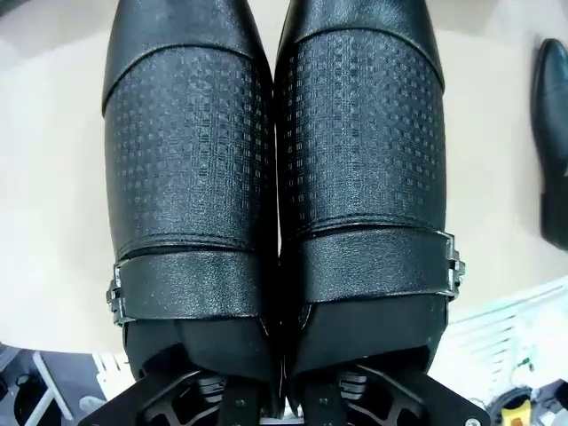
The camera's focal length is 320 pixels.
[INFO] foreground pick, the spot at (209, 295) vs the spot at (76, 326): The spot at (209, 295)
[INFO] foreground pick, the spot at (253, 334) vs the spot at (479, 59): The spot at (253, 334)
[INFO] foreground pick, the spot at (487, 317) vs the spot at (366, 291): The spot at (366, 291)
[INFO] the spot at (253, 295) depth value: 0.098 m
